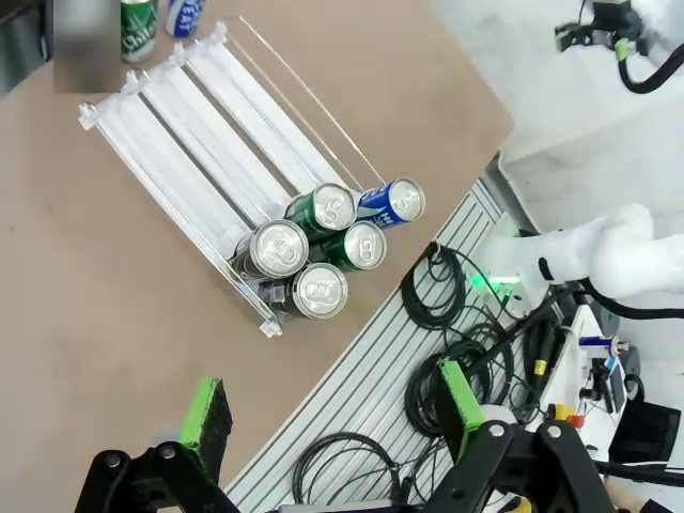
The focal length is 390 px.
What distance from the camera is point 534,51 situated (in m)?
1.410

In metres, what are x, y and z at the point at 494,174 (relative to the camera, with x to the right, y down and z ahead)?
(0.862, -0.482, 2.023)

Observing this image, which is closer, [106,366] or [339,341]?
[106,366]

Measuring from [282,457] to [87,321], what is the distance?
414mm

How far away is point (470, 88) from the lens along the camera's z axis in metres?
0.743

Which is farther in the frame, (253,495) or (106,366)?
(253,495)

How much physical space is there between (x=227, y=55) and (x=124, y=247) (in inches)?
12.08

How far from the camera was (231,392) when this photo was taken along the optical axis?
0.459 m

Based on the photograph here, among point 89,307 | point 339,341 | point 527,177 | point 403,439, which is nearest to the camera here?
point 89,307

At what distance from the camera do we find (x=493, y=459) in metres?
0.091

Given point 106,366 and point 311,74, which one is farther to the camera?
point 311,74

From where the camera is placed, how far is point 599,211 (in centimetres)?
172.3

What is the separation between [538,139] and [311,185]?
166.9 cm

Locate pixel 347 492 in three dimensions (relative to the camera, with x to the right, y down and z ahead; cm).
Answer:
(1.4, 45.1, 66.4)

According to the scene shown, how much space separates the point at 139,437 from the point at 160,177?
32.3cm

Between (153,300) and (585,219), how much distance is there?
2113mm

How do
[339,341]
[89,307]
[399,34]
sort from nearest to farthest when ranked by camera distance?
[89,307] → [339,341] → [399,34]

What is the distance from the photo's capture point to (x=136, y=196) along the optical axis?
42.7 centimetres

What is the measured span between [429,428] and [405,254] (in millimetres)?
388

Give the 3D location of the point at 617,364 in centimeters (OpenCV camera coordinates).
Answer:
(91.9, 34.6, 102.4)

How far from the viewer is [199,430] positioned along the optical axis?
11.6 centimetres

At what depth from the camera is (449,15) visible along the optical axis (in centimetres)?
154.4

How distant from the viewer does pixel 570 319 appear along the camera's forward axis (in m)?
1.030
